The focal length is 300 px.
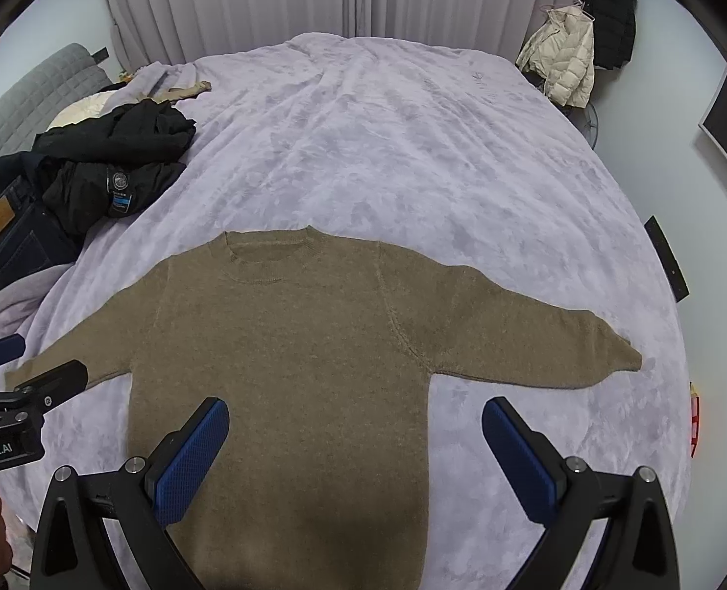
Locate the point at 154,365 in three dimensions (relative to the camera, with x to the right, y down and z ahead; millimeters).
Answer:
(-294, 94, 339)

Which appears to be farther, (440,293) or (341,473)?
(440,293)

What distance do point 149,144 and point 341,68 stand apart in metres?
0.612

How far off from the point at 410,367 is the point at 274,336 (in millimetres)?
175

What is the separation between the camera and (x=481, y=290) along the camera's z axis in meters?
0.394

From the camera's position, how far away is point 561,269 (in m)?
0.421

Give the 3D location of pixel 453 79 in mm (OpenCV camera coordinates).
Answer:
(274, -657, 708)

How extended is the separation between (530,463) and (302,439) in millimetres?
294

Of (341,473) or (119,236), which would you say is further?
(119,236)

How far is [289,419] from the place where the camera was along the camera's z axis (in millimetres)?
321

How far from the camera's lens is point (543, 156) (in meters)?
0.567

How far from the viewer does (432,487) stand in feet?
0.935

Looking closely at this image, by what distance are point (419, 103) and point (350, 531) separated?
83.0 cm

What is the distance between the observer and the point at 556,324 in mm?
380

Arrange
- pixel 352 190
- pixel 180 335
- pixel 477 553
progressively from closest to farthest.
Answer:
1. pixel 477 553
2. pixel 180 335
3. pixel 352 190

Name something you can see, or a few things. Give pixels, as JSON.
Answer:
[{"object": "cream jacket", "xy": [563, 63]}]

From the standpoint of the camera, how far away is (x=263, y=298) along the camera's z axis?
1.289 ft

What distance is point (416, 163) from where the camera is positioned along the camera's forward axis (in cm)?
52.3
